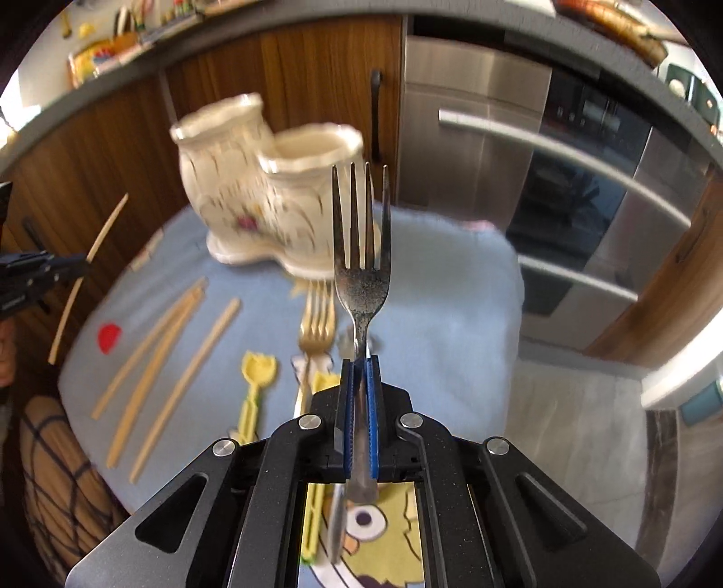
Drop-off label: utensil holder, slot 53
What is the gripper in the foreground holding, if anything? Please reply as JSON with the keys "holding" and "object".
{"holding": true, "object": "metal fork"}

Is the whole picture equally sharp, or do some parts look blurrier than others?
Uneven; the background looks softer

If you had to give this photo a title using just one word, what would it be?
Cutlery

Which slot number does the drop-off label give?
Slot 53

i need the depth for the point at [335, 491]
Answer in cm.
14.5 cm

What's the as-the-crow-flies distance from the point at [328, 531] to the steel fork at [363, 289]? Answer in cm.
15.0 cm

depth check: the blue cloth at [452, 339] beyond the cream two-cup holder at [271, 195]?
yep

